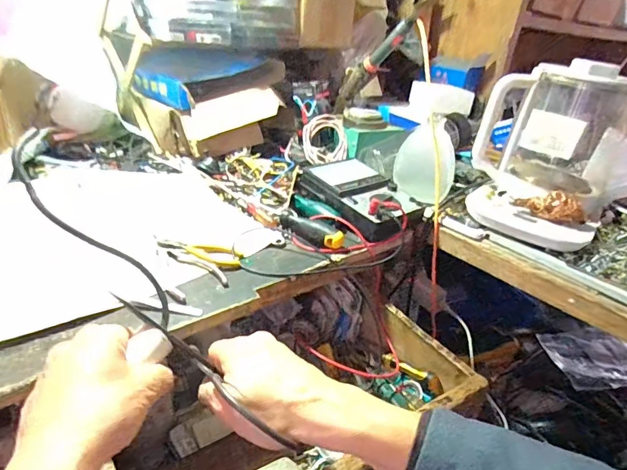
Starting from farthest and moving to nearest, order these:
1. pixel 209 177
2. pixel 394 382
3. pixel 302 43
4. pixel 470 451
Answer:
pixel 302 43 > pixel 209 177 > pixel 394 382 > pixel 470 451

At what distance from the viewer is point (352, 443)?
1.036ft

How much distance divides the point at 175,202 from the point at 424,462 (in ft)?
1.56

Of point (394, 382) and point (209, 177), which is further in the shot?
point (209, 177)

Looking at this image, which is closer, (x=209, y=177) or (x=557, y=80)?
(x=557, y=80)

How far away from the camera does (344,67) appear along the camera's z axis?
87.5 centimetres

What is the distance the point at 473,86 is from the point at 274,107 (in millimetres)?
611

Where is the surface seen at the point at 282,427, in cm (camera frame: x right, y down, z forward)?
(-2.2, 14.0, 32.3)

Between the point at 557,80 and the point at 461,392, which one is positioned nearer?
the point at 461,392

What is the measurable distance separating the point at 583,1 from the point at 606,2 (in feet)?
0.32

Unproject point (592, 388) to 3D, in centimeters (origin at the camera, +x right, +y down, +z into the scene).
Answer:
(47.8, 26.2, 75.7)

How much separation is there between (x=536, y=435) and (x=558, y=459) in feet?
1.57

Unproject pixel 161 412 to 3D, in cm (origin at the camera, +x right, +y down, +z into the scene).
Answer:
(-17.5, 20.5, 51.2)

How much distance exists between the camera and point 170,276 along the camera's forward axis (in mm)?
494

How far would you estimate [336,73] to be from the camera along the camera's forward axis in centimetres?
90.4

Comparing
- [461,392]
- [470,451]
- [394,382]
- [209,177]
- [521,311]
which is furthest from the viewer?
[521,311]

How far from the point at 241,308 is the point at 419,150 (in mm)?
358

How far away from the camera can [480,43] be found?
43.28 inches

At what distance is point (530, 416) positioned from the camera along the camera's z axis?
80.3 cm

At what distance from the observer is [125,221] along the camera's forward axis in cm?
59.0

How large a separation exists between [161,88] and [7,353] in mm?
504

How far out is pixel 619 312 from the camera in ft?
1.63

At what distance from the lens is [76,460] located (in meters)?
0.25
